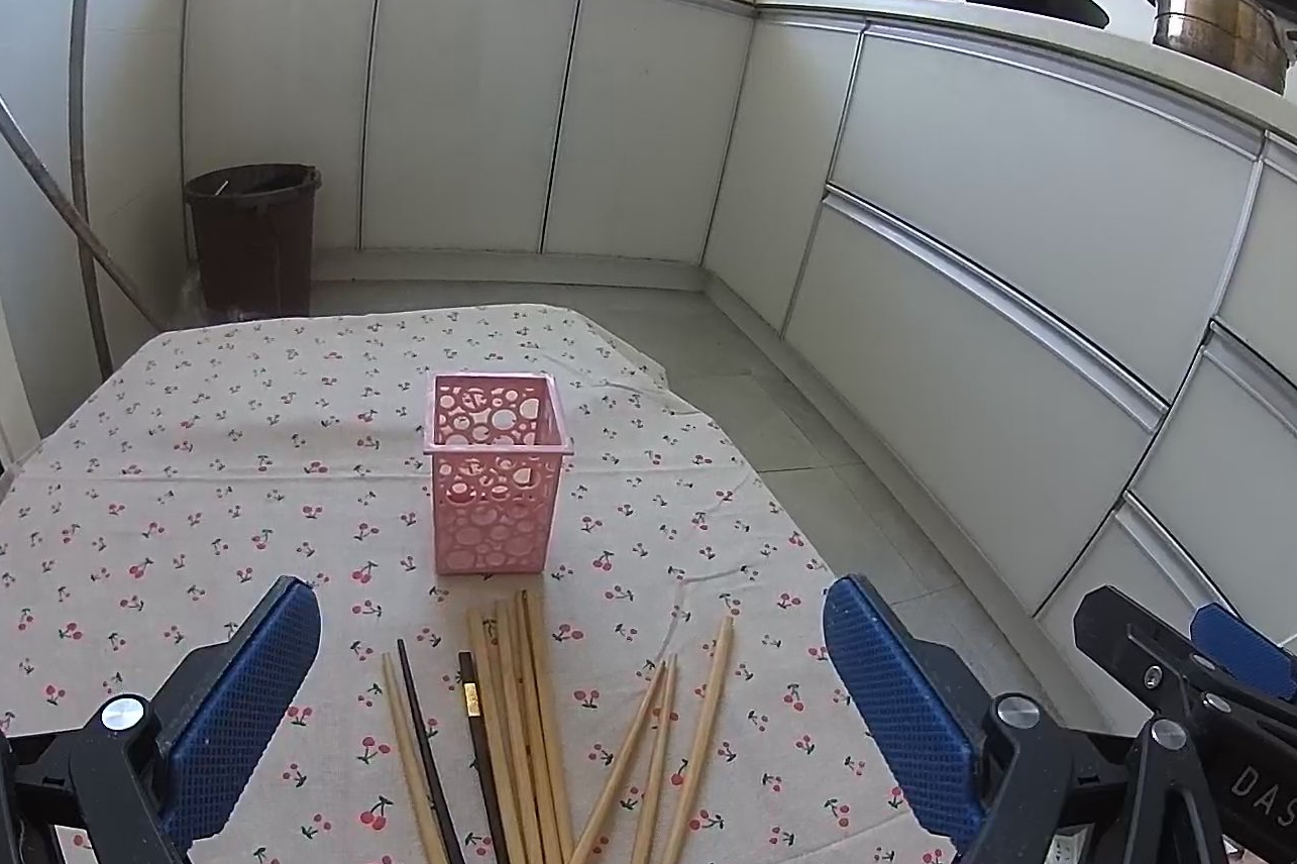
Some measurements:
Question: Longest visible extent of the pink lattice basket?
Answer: About 12.1 centimetres

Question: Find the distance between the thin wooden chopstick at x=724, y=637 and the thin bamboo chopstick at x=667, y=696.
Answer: About 5.9 centimetres

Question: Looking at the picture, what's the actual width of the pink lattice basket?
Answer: About 6.7 centimetres

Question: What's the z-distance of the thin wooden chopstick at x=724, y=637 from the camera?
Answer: About 34.9 centimetres

